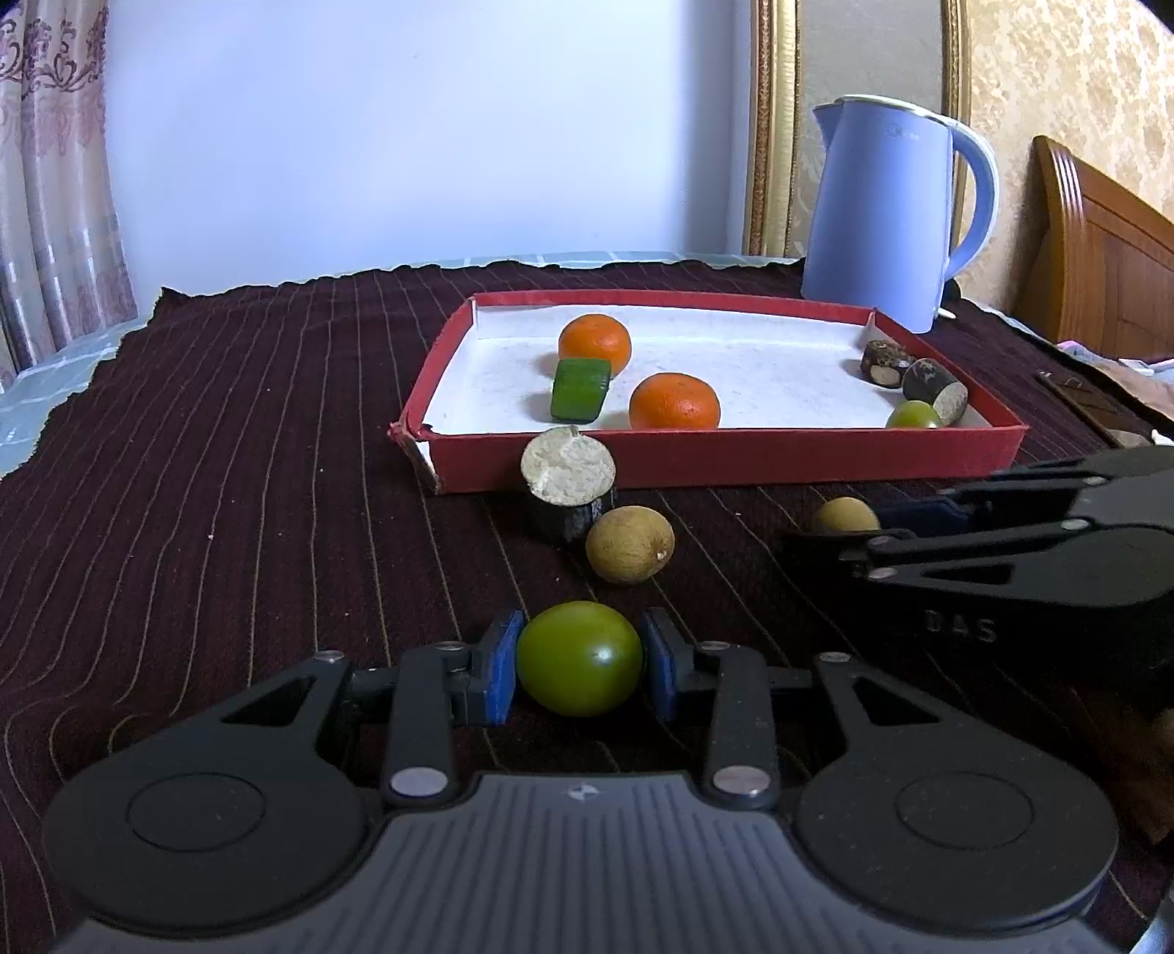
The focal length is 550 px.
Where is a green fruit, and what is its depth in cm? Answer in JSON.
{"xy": [580, 659], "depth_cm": 12.7}
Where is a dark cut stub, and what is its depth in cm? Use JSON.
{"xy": [569, 478], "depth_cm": 19.5}
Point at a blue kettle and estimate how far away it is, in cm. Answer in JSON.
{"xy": [892, 213], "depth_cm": 41.3}
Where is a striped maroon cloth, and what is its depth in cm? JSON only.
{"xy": [257, 456], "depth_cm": 26.1}
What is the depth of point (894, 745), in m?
0.06
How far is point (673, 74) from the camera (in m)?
0.70
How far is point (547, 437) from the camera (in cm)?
20.3
